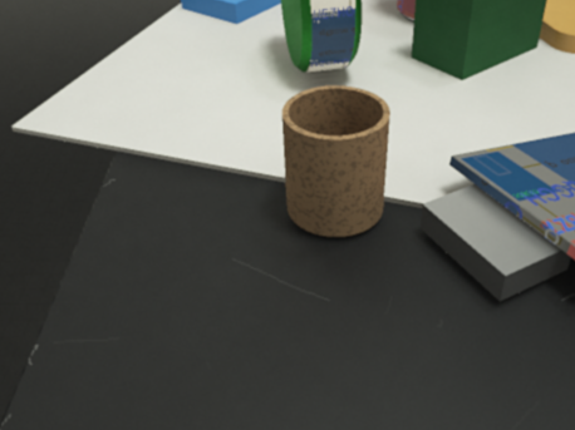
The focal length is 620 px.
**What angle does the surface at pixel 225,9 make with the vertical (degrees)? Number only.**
1

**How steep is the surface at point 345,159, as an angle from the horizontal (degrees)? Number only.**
90

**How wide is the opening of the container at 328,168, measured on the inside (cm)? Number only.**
4

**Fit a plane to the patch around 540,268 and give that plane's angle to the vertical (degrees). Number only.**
0

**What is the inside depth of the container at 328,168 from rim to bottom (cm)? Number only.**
5

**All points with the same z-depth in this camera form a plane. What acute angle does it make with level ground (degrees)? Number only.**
51

